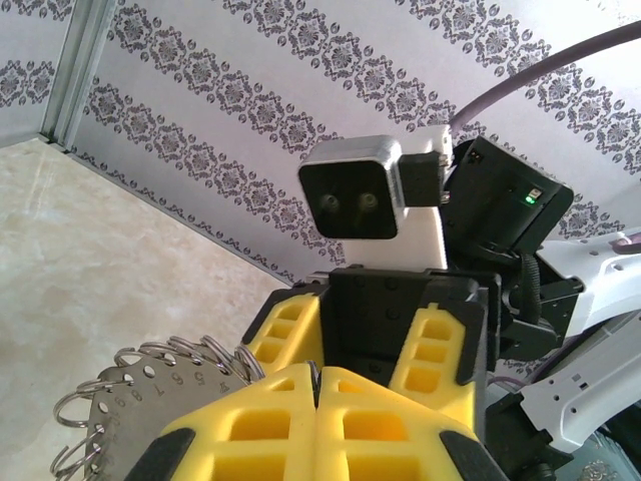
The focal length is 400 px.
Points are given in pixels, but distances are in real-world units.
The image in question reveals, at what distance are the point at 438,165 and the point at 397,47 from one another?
1.657 feet

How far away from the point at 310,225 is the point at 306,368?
62.8 centimetres

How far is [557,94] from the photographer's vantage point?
0.58 meters

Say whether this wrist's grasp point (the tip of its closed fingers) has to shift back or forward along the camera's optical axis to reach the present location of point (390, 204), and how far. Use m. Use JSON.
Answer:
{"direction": "forward", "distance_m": 0.071}

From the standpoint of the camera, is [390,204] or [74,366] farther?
[74,366]

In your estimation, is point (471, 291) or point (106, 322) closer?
point (471, 291)

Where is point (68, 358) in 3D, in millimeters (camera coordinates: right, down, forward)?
(-227, 106, 362)

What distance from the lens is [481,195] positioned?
0.23 meters

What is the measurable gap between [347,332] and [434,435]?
0.461 feet

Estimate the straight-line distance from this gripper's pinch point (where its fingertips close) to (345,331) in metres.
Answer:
0.11

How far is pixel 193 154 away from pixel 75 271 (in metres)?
0.31

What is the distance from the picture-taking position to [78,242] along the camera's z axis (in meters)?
0.48

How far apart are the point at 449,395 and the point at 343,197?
8.9 centimetres

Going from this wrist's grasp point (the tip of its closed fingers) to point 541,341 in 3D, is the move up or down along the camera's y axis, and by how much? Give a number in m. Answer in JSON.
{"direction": "down", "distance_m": 0.031}

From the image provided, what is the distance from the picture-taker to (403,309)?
184 mm

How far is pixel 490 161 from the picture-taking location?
0.22 m

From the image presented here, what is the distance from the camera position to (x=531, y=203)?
0.22 meters

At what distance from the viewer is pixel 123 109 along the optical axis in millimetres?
664

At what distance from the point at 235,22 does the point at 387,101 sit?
0.852 feet

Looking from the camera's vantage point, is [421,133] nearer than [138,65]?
Yes

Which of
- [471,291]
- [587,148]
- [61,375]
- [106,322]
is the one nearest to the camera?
[471,291]

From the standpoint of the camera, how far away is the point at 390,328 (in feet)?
0.62

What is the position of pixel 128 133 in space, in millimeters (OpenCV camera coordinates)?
(-322, -191, 680)

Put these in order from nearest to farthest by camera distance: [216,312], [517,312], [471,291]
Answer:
[471,291]
[517,312]
[216,312]

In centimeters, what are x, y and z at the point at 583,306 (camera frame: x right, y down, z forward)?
(18.9, 4.4, 27.3)

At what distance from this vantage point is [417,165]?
157 mm

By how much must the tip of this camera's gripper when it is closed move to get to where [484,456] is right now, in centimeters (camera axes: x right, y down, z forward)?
(2.4, -0.3, -3.6)
